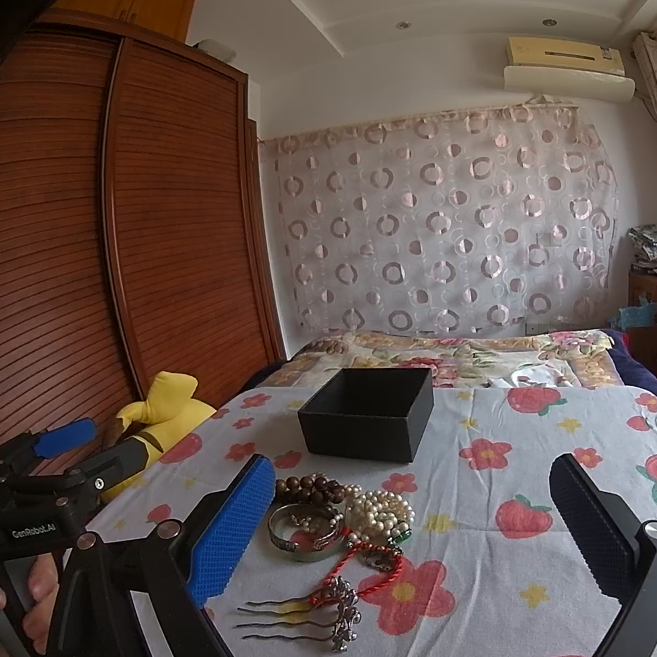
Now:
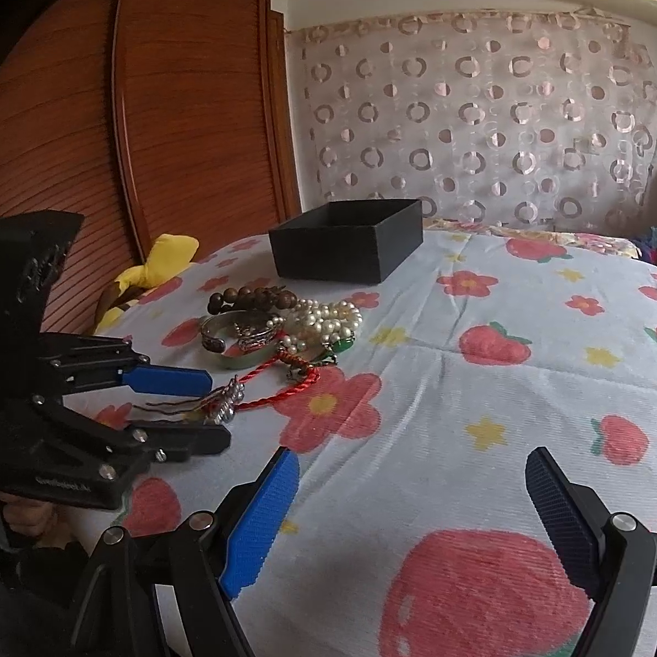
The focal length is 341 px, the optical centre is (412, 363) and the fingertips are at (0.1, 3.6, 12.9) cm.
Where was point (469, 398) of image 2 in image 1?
[516, 570]
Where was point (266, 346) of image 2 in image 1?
[335, 542]
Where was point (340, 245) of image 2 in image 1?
[371, 431]
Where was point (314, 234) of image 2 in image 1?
[346, 421]
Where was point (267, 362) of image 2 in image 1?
[342, 559]
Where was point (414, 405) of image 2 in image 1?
[477, 583]
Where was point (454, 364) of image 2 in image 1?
[497, 543]
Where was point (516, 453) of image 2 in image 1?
[559, 604]
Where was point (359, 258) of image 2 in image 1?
[390, 441]
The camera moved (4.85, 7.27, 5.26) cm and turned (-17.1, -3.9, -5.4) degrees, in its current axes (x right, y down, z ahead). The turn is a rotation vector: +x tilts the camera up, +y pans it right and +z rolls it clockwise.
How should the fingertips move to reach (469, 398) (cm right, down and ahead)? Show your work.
Match in image 1: (516, 570)
Lens distortion: too large to triangulate
Depth ≈ 18.7 cm
Right of the camera = (x - centre x) · depth / focal length = (469 - 412) · 18.7 / 341 = 3.1 cm
Down from the camera = (y - centre y) · depth / focal length = (398 - 363) · 18.7 / 341 = 1.9 cm
Offset = (right, down, depth) - fingertips = (3.1, 1.9, 18.7) - (0.1, 3.6, 12.9) = (3.0, -1.7, 5.8) cm
Would closing now pinch that exact spot? no
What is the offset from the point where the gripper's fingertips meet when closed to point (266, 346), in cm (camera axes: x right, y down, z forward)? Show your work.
Match in image 1: (335, 542)
Lens distortion: noticeable, but triangulation still works here
Without the rotation = (335, 542) rotated by (17.1, 3.9, 5.4) degrees = (355, 420)
Disparity in x = 355 - 266 = 89 px
Pixels from centre = 355 - 412 = -57 px
Depth = (focal length · move right - pixels from centre · move ahead) / disparity = (341 · 4.85 - (-57) · 5.26) / 89 = (1653.85 - (-299.82)) / 89 = 1953.67 / 89 = 22.0 cm
Right of the camera ≈ -10.1 cm
Down from the camera ≈ -1.2 cm
Offset = (right, down, depth) - fingertips = (-10.1, -1.2, 22.0) - (0.1, 3.6, 12.9) = (-10.2, -4.8, 9.1) cm
Would closing now pinch that exact spot? no
